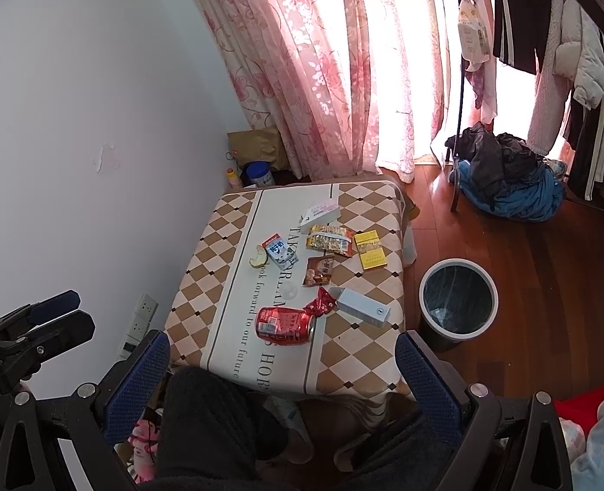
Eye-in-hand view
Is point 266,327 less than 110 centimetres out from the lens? yes
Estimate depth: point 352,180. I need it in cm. 78.0 centimetres
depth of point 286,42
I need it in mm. 844 millimetres
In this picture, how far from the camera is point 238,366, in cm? 51.5 centimetres
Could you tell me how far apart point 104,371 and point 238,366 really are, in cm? 61.0 centimetres
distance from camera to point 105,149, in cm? 70.2 centimetres
